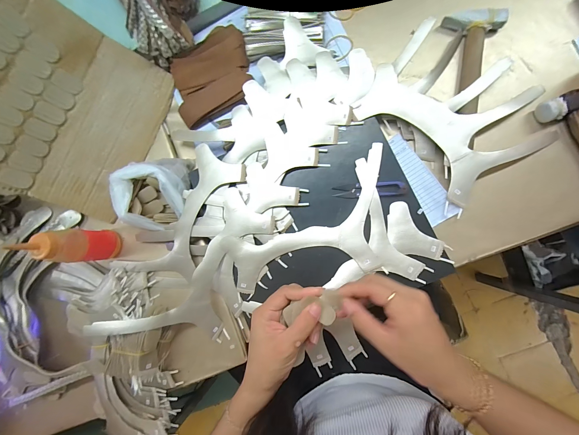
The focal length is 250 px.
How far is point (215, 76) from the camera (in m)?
0.407
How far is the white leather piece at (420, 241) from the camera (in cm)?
35.2
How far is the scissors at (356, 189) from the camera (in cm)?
35.9
